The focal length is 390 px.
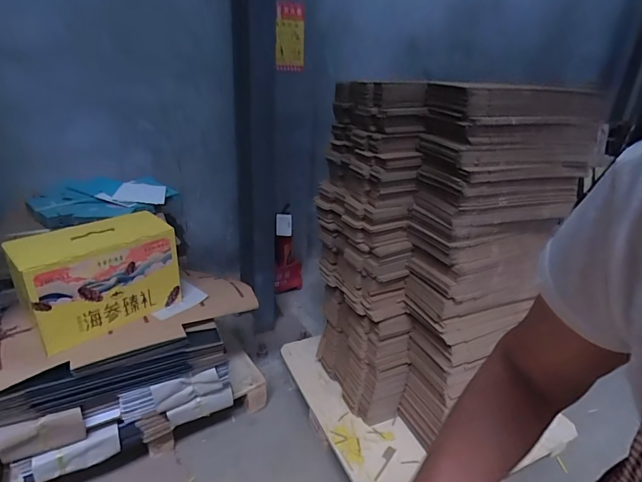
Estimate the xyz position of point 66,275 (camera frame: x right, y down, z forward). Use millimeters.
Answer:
(-660, 90, 1004)

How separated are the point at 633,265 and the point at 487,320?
106.0 cm

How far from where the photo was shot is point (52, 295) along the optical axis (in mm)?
1003

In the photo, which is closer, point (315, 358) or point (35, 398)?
point (35, 398)

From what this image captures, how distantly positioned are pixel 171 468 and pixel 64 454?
0.341 meters

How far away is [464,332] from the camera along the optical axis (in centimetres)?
116.9

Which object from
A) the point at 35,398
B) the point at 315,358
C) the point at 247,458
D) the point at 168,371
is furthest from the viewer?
the point at 315,358

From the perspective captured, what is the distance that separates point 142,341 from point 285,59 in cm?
171.6

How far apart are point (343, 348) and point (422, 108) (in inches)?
34.77

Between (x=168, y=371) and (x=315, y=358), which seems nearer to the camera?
(x=168, y=371)

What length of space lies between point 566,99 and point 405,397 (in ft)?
3.481

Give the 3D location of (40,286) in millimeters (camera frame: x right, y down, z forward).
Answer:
(-701, 112, 967)

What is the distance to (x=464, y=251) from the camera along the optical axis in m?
1.092

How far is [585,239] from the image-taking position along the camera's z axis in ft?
0.870

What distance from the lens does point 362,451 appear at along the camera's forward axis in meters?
1.301

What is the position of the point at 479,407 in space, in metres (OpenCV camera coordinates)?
(0.154, 0.161, 0.374)

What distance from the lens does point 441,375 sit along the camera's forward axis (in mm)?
1237

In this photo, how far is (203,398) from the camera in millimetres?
1306

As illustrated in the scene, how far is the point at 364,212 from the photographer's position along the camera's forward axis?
3.971 feet

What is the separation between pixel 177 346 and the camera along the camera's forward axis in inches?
45.74

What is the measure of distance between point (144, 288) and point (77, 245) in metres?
0.219

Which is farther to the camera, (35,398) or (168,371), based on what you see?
(168,371)

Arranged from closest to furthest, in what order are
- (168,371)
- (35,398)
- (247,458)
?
(35,398) < (168,371) < (247,458)
